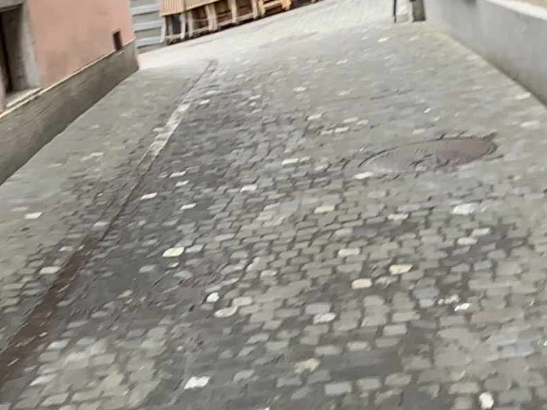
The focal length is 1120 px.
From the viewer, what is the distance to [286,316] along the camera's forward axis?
4.08 metres

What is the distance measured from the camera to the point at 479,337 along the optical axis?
3.60 meters

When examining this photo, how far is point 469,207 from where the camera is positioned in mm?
4957

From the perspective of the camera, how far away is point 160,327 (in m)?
4.19
